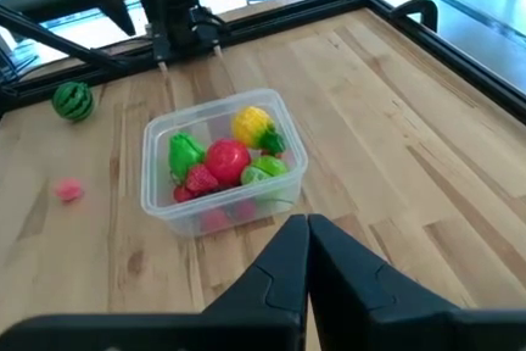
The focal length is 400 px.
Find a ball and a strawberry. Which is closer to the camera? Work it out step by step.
Ball: at (72, 100), depth: about 62.2 cm
Strawberry: at (201, 184), depth: about 44.1 cm
Comparison: 44.1 < 62.2
Answer: strawberry
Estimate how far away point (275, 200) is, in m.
0.409
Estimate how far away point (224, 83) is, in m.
0.645
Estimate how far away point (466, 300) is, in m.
0.325
